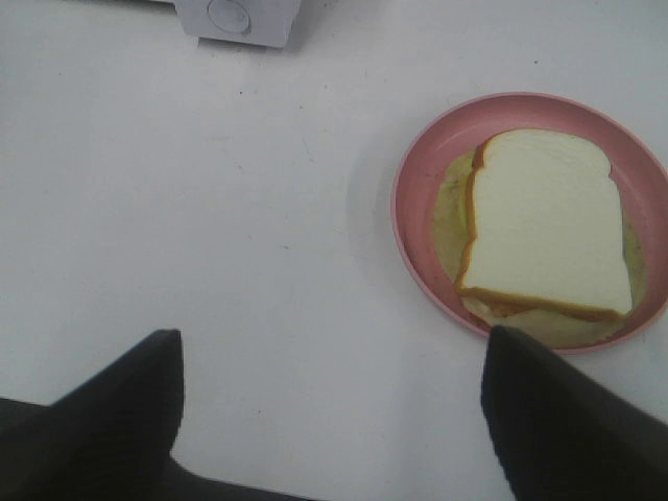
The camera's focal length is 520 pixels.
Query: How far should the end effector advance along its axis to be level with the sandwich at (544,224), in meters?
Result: about 0.226 m
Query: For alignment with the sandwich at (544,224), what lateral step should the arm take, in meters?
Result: 0.146 m to the right
